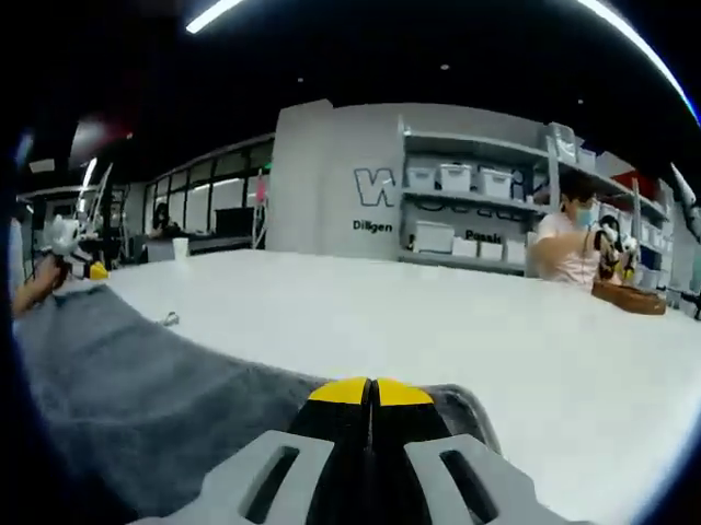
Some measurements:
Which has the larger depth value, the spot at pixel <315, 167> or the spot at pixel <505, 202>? spot at pixel <315, 167>
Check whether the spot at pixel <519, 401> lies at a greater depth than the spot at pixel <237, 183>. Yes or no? no
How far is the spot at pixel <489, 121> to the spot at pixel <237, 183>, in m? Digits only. 4.22
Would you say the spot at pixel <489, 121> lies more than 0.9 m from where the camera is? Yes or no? yes
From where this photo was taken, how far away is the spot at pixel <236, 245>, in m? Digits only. 2.51
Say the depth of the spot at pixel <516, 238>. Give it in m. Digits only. 2.30
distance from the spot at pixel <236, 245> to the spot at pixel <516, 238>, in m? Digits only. 3.36
